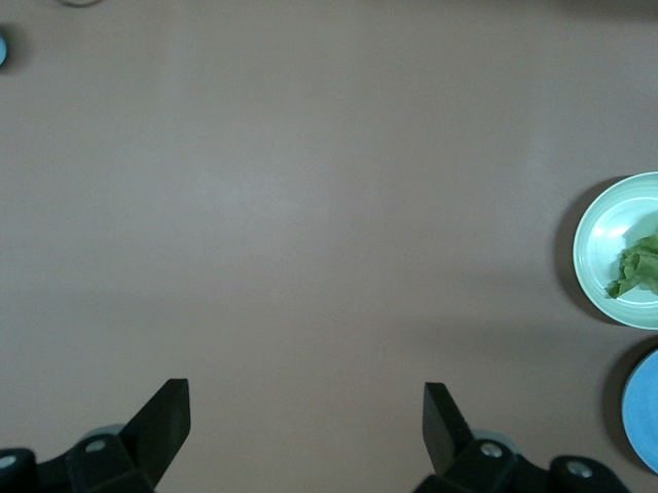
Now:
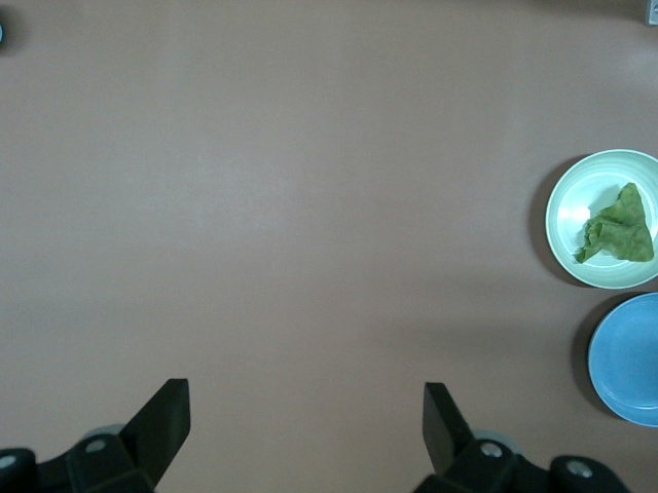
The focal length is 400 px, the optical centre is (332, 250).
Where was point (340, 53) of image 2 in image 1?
[347, 66]
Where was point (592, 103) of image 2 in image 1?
[631, 117]
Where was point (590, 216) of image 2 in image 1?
[626, 245]
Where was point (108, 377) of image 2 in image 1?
[105, 402]
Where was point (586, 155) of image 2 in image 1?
[623, 177]
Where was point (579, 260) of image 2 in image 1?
[612, 294]
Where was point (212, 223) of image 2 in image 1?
[210, 246]
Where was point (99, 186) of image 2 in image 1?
[97, 206]
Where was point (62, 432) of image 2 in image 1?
hidden
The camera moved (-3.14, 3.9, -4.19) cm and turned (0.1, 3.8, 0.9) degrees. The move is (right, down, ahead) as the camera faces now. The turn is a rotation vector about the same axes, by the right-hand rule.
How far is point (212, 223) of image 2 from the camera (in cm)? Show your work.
Same point in image 1: (210, 246)
Lens distortion: small
With the camera's turn undone = (210, 246) rotated by (-0.1, -3.8, -0.9) degrees = (180, 249)
Parallax in x = 180 - 212 = -32 px
Pixels from centre = 180 - 332 = -152 px
Depth = (focal length * move right - pixels from centre * move ahead) / parallax = (400 * (-3.14) - (-152) * (-4.19)) / (-32) = (-1256 - 636.88) / (-32) = -1892.88 / (-32) = 59.2 cm
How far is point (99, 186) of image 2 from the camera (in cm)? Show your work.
Same point in image 1: (97, 206)
Lens distortion: small
With the camera's turn undone = (97, 206) rotated by (-0.1, -3.8, -0.9) degrees = (59, 209)
Parallax in x = 59 - 99 = -40 px
Pixels from centre = 59 - 332 = -273 px
Depth = (focal length * move right - pixels from centre * move ahead) / parallax = (400 * (-3.14) - (-273) * (-4.19)) / (-40) = (-1256 - 1143.87) / (-40) = -2399.87 / (-40) = 60.0 cm
